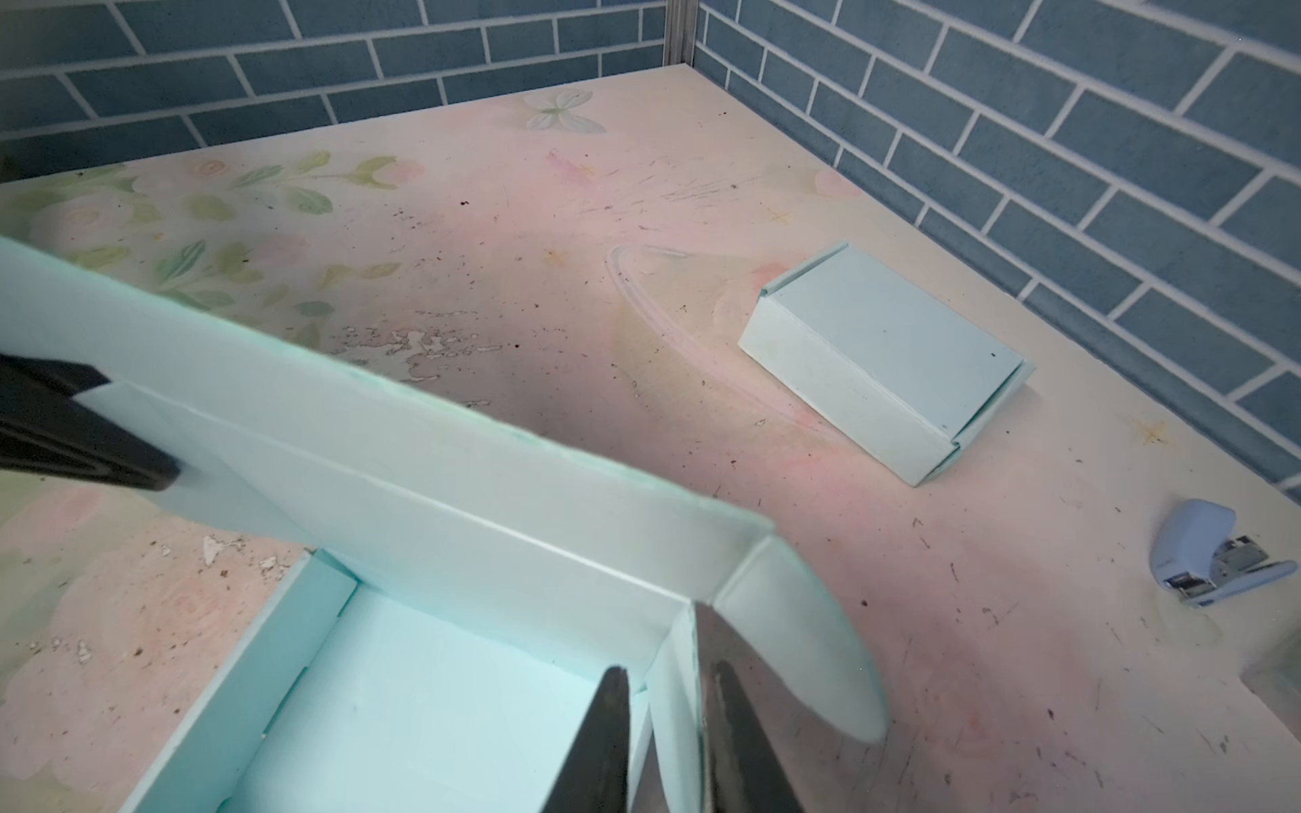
Does the box seen at <888, 362> fit in 30 cm of space side to side? (Y/N)
Answer:
Y.
What's the depth to the small blue stapler?
Answer:
25.9 cm.
Looking at this photo, what's the depth of the box seen at <888, 362>?
Answer:
29.0 cm.
How far would I have to move to get from the box seen at <888, 362> to the small blue stapler seen at <1186, 557> in a straight line?
Answer:
18.9 cm.
